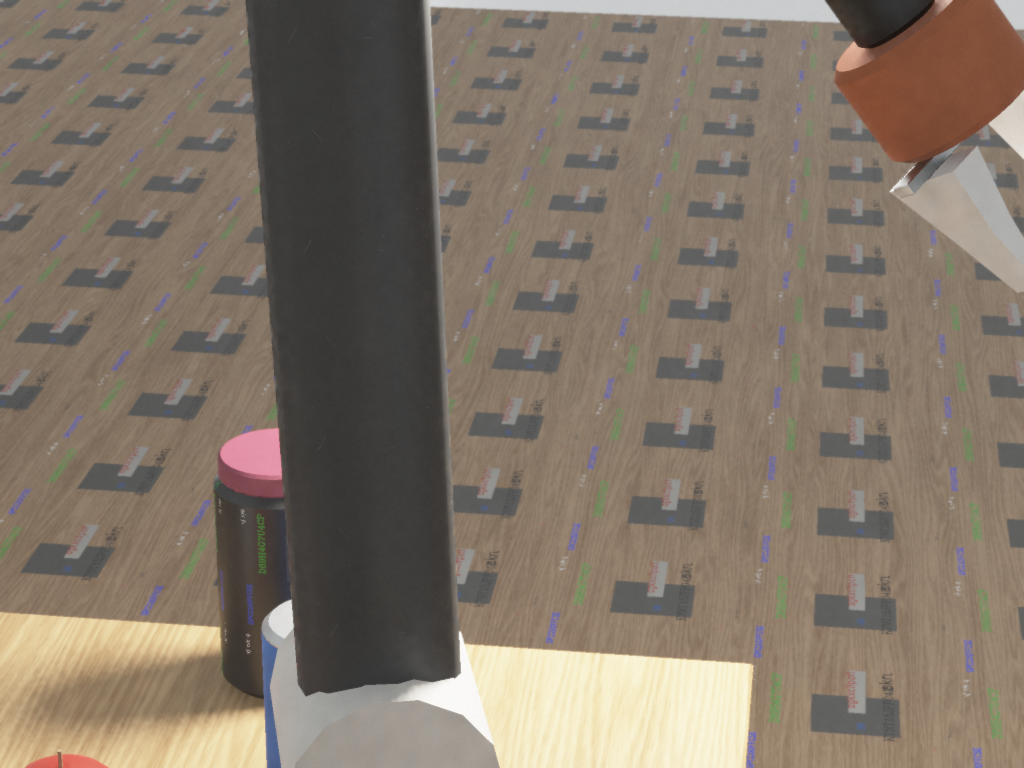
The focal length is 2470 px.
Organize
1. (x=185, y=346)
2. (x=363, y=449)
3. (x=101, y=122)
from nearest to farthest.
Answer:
(x=363, y=449), (x=185, y=346), (x=101, y=122)

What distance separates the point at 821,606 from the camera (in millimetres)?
3119

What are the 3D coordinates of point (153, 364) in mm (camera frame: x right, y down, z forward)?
(-557, -30, 3836)

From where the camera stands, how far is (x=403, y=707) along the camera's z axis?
1152mm

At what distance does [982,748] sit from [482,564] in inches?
28.69

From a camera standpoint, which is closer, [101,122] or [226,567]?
[226,567]

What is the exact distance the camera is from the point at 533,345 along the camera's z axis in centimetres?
391.9

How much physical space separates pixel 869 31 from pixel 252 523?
52.7 cm

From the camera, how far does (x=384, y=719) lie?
45.41 inches

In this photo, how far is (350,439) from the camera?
43.87 inches

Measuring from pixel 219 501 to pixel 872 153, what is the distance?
11.558 feet

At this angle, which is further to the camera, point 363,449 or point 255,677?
point 255,677

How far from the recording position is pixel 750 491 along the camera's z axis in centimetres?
342.8

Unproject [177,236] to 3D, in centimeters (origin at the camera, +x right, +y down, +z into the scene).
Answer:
(-59.4, -26.2, 438.1)

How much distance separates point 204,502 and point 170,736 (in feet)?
6.28

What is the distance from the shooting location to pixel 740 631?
10.030 feet

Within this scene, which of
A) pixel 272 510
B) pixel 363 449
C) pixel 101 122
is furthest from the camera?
pixel 101 122

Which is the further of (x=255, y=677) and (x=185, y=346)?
(x=185, y=346)

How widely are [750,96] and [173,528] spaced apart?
7.470 ft

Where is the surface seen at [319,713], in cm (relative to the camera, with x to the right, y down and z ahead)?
(-9.1, 15.5, 116.4)

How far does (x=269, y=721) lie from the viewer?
1.37 meters

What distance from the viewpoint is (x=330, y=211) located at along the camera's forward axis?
1071 millimetres
